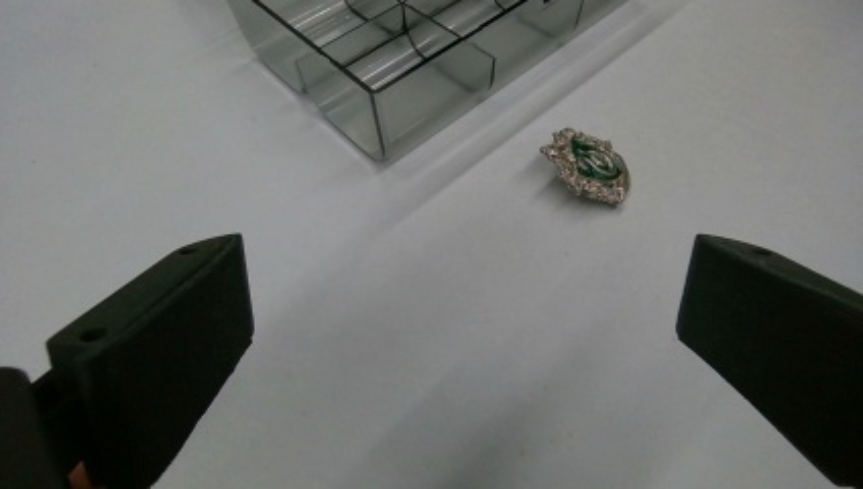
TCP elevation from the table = 1.9 inches
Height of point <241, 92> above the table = 0.0 inches
